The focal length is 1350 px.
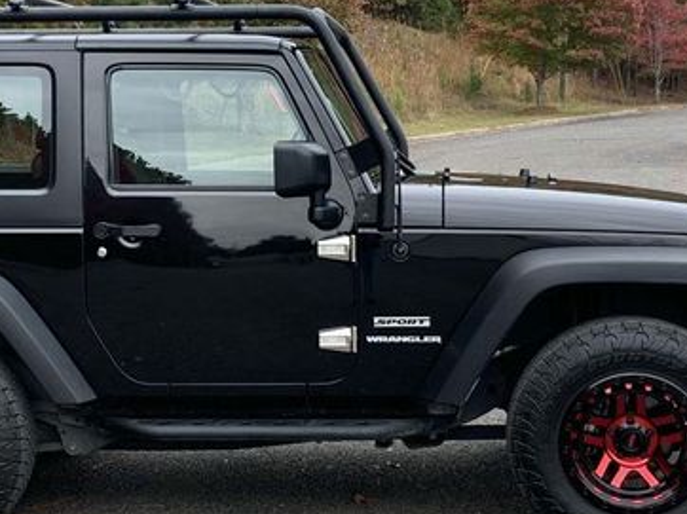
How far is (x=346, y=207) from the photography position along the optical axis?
489 centimetres

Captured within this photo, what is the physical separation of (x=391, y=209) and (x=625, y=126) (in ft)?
122

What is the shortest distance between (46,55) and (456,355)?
186 cm

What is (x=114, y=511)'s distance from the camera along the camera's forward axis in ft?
17.9

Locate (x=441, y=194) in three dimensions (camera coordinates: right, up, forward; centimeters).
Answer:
(36, 23, 506)

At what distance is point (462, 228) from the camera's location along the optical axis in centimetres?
492

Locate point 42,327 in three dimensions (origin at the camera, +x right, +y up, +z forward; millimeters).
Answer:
(-1102, -258, 4900)

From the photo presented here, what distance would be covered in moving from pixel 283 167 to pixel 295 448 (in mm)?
2250

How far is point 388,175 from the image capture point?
4841 millimetres

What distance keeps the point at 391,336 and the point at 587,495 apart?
0.88 meters

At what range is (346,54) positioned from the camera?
528 centimetres

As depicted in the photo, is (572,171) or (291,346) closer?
(291,346)

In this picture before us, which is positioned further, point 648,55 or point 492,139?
point 648,55

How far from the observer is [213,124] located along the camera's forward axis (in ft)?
16.3

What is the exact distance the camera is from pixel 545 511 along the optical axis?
15.8 feet

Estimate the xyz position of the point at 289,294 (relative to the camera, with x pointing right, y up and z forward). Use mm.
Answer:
(-197, -138, 4911)

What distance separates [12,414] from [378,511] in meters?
1.55

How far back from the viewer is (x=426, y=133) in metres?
36.6

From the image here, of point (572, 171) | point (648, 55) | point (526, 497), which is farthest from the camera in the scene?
point (648, 55)

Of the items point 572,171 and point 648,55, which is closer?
point 572,171

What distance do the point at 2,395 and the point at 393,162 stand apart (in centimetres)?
163

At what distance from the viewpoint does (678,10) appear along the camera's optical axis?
62.2 meters

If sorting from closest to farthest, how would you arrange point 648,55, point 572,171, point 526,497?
point 526,497
point 572,171
point 648,55
